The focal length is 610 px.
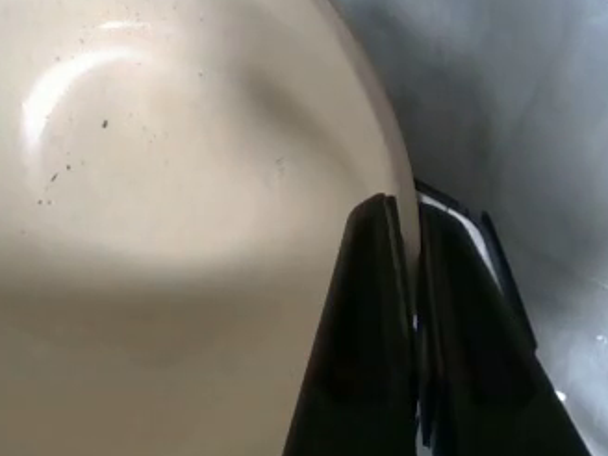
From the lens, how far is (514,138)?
63.2 cm

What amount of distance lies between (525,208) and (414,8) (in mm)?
245

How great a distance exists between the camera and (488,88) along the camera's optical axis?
2.070 feet

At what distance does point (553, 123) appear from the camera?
0.615 metres

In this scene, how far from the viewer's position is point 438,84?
0.648m

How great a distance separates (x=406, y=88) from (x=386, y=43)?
0.052 metres

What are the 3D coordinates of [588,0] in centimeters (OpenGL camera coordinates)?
(27.3, 21.8, -56.3)

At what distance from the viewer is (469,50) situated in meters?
0.631

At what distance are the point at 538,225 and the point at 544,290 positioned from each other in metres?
0.074

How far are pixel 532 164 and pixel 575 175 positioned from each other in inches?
1.78

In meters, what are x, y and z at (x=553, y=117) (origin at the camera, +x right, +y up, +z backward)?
(0.260, 0.115, -0.614)

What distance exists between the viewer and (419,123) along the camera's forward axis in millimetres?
662

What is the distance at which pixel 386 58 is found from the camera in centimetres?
66.2

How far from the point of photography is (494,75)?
626 millimetres

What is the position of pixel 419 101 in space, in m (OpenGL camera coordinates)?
(0.128, 0.138, -0.659)

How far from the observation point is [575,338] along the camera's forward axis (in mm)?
655
